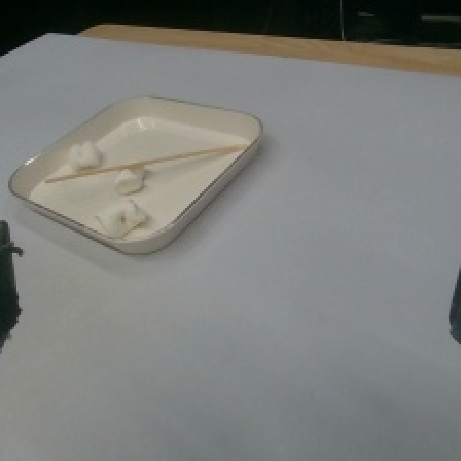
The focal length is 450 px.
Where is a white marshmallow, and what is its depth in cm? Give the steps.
Pixel: (122, 217)
Edge pixels: (103, 230), (136, 206)
Apparent size = sqrt((136 - 103)^2 + (230 - 206)^2) = 41 px
Real size: about 2.5 cm
Depth = focal length * real size / apparent size = 450 * 2.5 / 41 = 27.4 cm
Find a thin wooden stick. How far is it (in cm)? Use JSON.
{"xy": [128, 167], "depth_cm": 33.5}
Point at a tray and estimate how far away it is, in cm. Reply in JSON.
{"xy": [143, 128], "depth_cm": 38.4}
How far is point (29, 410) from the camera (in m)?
0.204
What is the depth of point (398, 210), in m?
0.255
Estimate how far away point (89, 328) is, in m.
0.234
